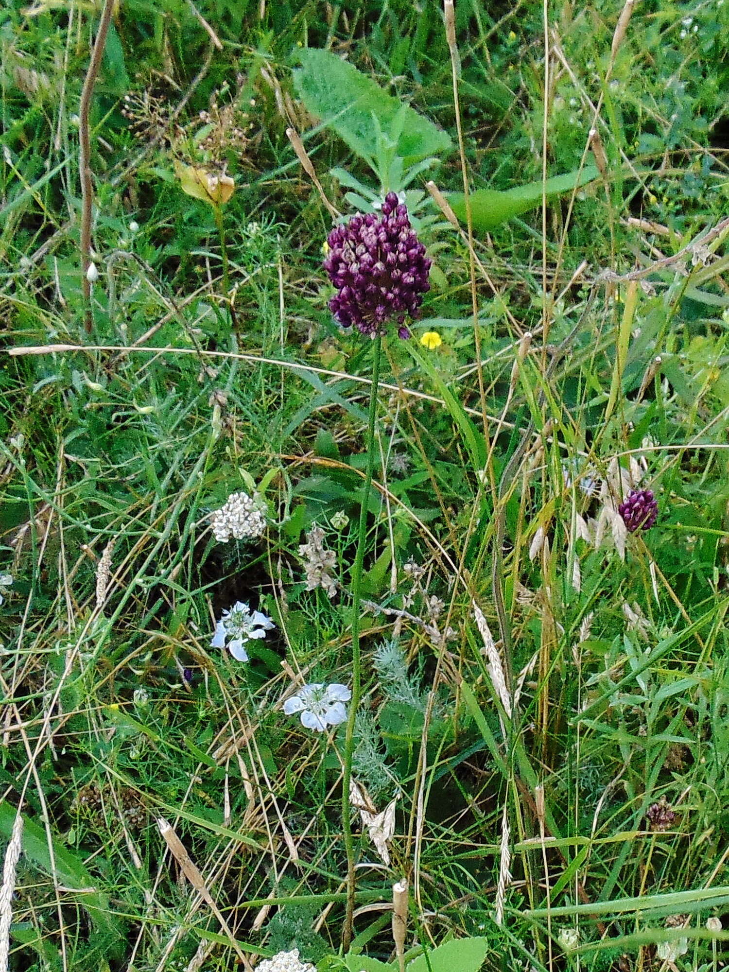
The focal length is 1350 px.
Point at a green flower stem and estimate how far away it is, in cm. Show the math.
Pixel: (356, 650)
Edges: (342, 942), (376, 339)
Span in pixels = √((376 - 342)² + (942 - 339)²) = 604 px
True span ≈ 21.8 cm
Distance = focal length × true span / span in pixels = 1350 × 21.8 / 604 = 48.7 cm
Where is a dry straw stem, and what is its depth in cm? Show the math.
Pixel: (195, 876)
Edges: (158, 818), (246, 962)
Span in pixels = √((246 - 158)² + (962 - 818)²) = 169 px
True span ≈ 6.1 cm
Distance = focal length × true span / span in pixels = 1350 × 6.1 / 169 = 48.7 cm
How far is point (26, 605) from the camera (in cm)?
68.4
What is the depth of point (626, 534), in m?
0.59
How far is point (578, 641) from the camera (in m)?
0.59
